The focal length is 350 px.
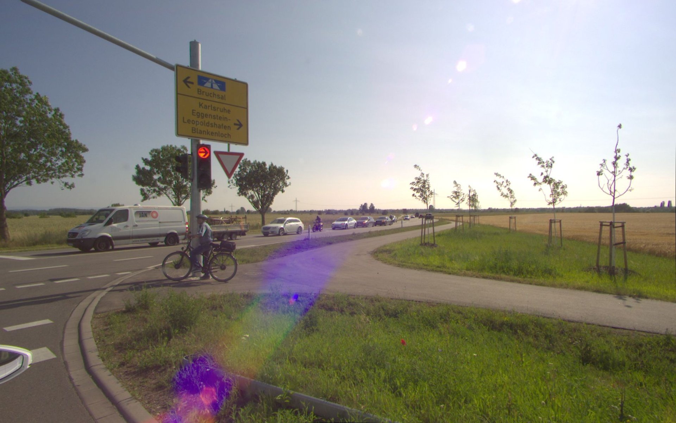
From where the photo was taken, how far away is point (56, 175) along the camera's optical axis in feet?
94.2

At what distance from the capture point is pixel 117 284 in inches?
311

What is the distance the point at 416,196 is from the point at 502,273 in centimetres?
1073

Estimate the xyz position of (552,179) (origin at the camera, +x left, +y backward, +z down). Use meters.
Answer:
(-12.84, -20.69, -2.19)

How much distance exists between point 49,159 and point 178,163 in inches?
413

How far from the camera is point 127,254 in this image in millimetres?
15270

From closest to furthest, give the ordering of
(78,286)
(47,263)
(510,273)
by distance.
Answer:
(78,286), (510,273), (47,263)

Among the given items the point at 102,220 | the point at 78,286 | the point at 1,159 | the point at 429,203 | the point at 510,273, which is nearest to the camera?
the point at 78,286

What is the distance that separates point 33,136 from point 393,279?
1307 inches

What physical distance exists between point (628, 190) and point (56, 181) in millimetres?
40125

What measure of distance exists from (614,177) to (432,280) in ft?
28.3

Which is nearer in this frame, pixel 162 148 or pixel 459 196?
pixel 459 196

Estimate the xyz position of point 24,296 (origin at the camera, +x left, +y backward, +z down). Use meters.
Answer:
(6.08, -6.70, 1.47)

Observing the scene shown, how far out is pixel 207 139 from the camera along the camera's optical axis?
364 inches

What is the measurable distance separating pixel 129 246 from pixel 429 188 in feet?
58.3

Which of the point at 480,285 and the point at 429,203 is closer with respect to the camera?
the point at 480,285

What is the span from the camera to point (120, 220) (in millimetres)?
18159

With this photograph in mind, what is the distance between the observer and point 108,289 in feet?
24.1

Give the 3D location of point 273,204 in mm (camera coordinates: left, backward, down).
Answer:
(9969, -52828, -2036)

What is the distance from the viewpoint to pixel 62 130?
2728 centimetres

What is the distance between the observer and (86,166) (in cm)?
2856

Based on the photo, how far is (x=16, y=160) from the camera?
25.4 meters
